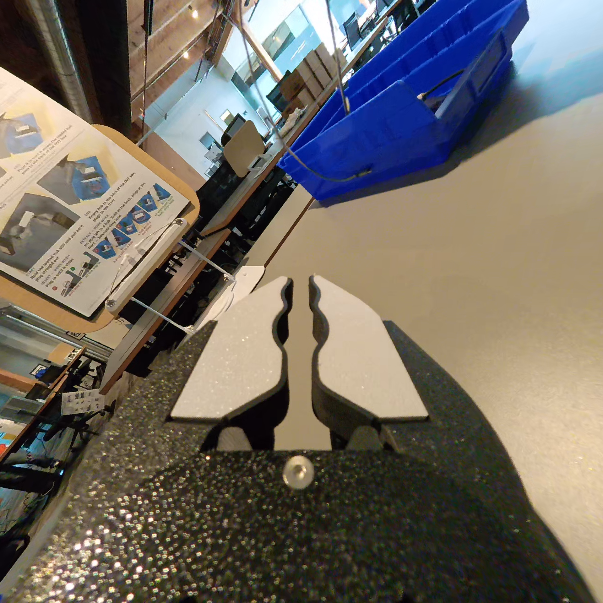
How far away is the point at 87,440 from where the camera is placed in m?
3.76

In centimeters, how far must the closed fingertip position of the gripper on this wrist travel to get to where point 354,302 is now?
4.4

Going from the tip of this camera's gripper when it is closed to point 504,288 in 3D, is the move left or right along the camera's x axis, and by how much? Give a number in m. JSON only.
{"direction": "right", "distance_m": 0.131}

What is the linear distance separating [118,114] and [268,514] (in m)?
5.89

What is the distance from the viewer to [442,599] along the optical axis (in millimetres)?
37

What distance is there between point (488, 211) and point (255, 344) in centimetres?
22.6

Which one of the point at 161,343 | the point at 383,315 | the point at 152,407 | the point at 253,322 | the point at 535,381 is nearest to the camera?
the point at 152,407

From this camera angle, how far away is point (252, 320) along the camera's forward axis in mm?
96

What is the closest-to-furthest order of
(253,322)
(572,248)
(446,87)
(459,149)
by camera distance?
1. (253,322)
2. (572,248)
3. (459,149)
4. (446,87)

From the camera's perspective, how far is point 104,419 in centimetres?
376.8

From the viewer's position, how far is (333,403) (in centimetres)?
6.9

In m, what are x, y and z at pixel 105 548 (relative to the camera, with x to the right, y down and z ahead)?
(-0.031, 0.039, 0.040)

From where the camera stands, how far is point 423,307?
0.644 ft

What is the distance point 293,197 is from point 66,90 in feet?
14.22

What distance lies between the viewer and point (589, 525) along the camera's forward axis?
0.305ft

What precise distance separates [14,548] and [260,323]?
312.8 centimetres

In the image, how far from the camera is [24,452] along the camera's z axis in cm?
360.8

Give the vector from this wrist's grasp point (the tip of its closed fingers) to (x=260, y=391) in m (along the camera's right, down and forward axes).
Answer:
(-0.011, 0.035, -0.074)

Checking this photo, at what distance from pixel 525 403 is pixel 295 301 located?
0.25 meters

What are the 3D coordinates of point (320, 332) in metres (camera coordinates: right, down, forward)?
(0.007, 0.012, 0.100)

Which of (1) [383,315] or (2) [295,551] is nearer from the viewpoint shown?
(2) [295,551]

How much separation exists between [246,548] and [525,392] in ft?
0.49

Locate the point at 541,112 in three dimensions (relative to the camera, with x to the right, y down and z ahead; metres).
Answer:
(0.220, -0.173, 0.232)

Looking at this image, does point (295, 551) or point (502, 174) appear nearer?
point (295, 551)

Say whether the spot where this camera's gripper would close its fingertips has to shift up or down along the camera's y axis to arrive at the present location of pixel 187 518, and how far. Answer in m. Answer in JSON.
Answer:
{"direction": "down", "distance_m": 0.047}

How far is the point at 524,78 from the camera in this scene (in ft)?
0.92
